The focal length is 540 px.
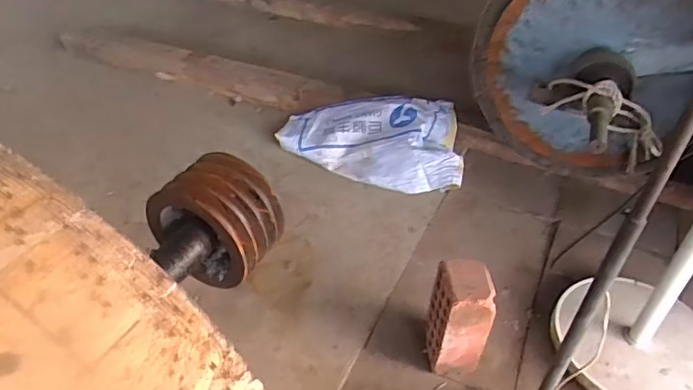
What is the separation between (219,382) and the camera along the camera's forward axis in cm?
40.5

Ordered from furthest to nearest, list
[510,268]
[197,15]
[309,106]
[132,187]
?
[197,15], [309,106], [132,187], [510,268]

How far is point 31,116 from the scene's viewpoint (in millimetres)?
1626

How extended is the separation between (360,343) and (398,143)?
51.5 centimetres

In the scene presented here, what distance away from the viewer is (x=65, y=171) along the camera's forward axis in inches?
57.02

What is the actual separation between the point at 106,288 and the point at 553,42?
110.7cm

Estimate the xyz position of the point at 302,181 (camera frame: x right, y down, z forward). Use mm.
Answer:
(-116, -36, 1412)

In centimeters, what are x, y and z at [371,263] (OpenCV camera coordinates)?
(5.7, 15.9, 123.8)

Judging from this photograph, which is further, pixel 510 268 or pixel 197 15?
pixel 197 15

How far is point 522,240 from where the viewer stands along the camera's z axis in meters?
1.334

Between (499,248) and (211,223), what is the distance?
833 millimetres

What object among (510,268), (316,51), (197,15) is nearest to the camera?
(510,268)

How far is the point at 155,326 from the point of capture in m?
0.383

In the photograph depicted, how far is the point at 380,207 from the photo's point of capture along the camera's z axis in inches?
55.36

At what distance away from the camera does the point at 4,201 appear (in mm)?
378

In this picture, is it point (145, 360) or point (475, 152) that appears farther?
point (475, 152)

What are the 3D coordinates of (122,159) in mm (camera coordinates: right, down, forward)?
(-623, -98, 1493)

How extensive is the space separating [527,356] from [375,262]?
377mm

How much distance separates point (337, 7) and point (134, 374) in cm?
199.6

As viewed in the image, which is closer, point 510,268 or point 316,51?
point 510,268

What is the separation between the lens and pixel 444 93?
67.96 inches

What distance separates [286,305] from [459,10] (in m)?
1.356

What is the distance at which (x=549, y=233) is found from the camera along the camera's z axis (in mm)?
1321
